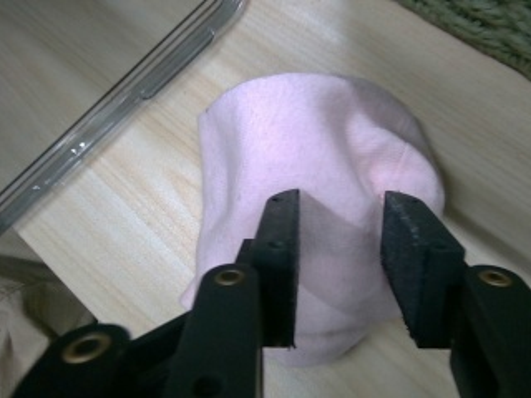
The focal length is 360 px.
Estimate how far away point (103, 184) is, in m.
0.156
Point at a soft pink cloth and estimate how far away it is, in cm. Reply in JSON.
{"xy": [312, 133], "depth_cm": 9.0}
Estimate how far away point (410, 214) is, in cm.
8.3
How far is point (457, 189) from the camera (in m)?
0.132
